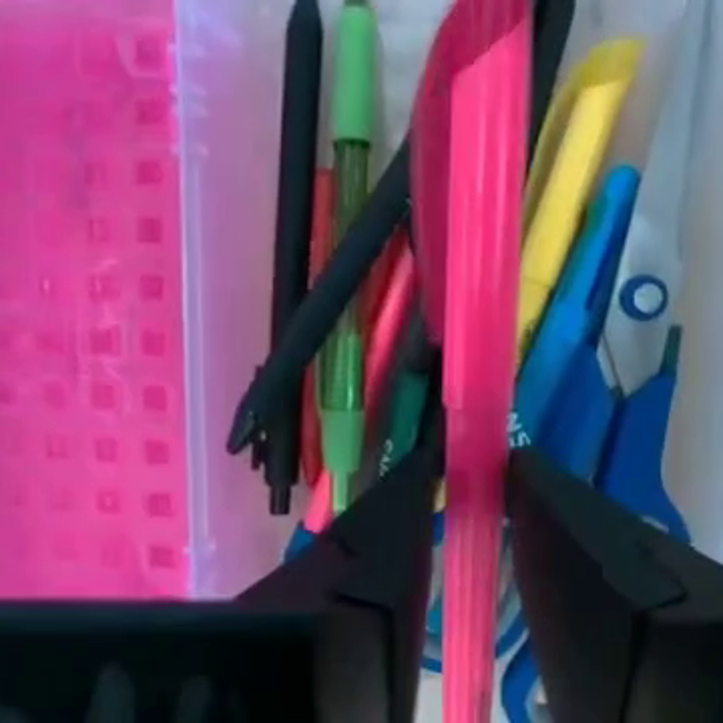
The green marker at pixel (340, 384) is located 7.0 centimeters from the end effector's fingertips.
